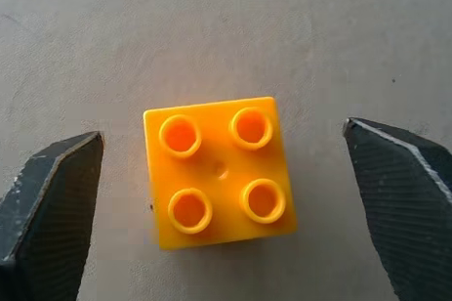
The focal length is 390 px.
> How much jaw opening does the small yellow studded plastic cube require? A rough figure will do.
Somewhere near 33 mm.
